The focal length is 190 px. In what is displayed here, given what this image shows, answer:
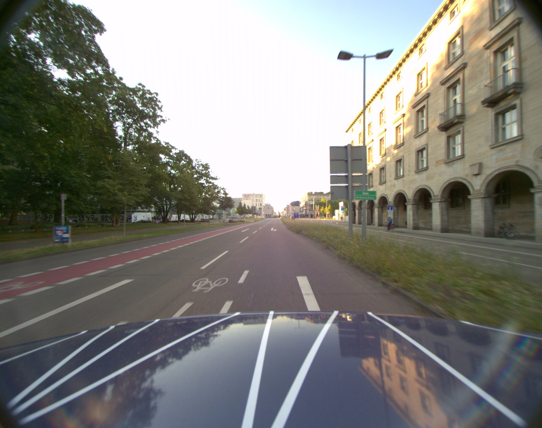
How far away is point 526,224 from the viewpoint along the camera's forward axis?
14.1 meters

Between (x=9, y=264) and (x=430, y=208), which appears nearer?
(x=9, y=264)

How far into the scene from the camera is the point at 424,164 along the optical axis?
2036 cm

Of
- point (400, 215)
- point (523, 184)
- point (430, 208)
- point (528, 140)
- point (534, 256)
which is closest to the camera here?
point (534, 256)

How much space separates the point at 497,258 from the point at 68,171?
26357mm

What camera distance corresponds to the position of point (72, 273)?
6.26m

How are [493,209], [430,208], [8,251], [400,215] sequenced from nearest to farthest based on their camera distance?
[8,251]
[493,209]
[430,208]
[400,215]

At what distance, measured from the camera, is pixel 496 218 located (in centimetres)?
1609

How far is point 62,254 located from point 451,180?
27097 millimetres

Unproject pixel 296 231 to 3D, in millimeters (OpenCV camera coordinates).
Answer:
(2107, 1307, 16446)

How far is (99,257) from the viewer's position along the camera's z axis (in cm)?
877

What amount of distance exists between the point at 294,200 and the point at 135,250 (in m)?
32.6

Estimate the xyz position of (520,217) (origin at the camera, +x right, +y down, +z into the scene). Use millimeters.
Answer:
(18880, 95, 14471)

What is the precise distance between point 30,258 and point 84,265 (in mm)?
3480

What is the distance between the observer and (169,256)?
860 centimetres

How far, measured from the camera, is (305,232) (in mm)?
15017

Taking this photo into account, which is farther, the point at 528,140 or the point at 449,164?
the point at 449,164

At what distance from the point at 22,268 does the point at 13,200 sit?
37.8 ft

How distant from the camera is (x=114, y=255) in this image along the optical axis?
9266mm

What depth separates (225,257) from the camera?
26.3ft

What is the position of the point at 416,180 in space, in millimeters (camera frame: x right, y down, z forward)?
(15613, -3891, 20558)

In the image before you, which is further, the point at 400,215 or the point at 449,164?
the point at 400,215

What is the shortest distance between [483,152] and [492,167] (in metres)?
1.41
